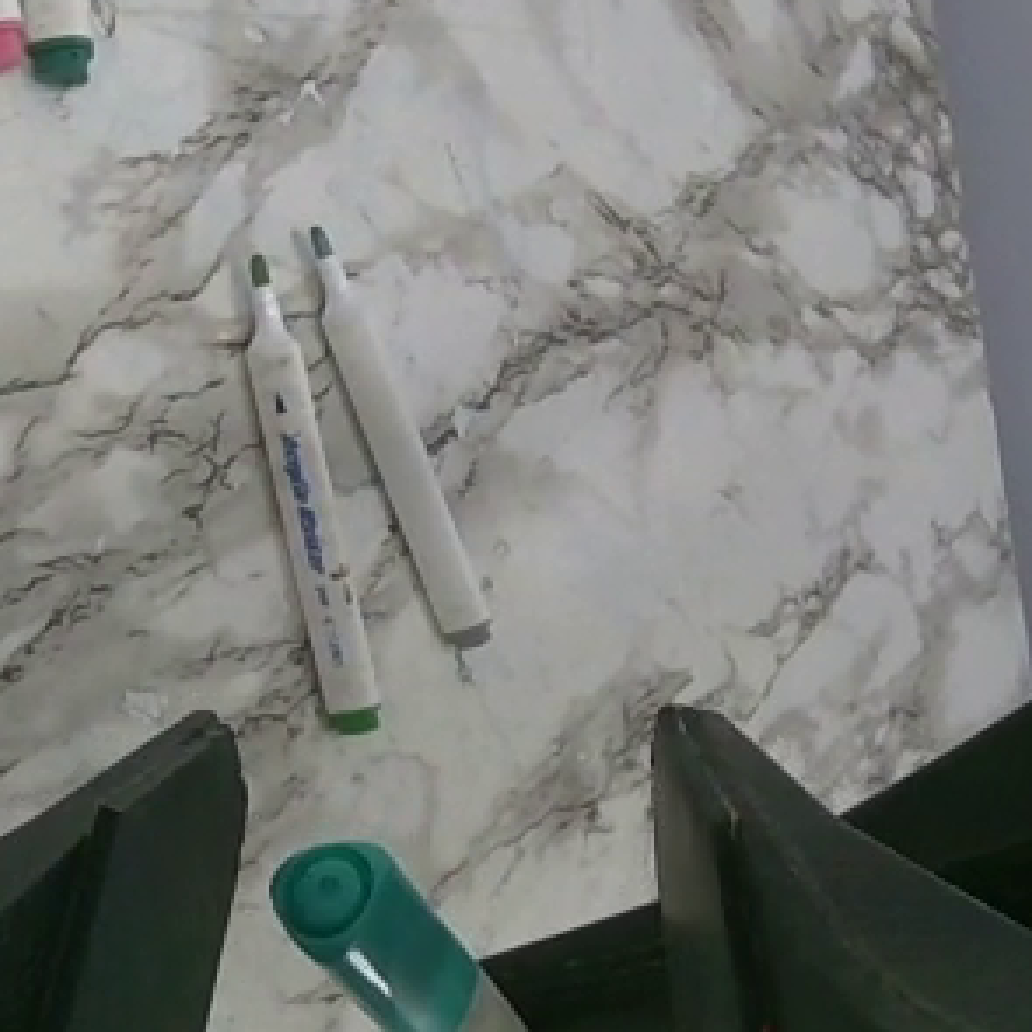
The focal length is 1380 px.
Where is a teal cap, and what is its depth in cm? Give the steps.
Position in the image: (344, 900)
Opposite edges: (338, 980), (422, 896)
Apparent span = √((422 - 338)² + (980 - 896)²) = 119 px
Real span ≈ 1.2 cm
Distance from the camera = focal length · real span / apparent span = 1380 · 1.2 / 119 = 13.9 cm
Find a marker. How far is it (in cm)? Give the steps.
Position in the image: (274, 358)
Opposite edges: (252, 261), (359, 732)
Apparent span = √((359 - 252)² + (732 - 261)²) = 483 px
Real span ≈ 11.1 cm
Distance from the camera = focal length · real span / apparent span = 1380 · 11.1 / 483 = 31.7 cm
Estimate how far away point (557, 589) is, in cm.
39.6
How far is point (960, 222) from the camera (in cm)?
63.8
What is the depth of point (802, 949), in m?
0.083
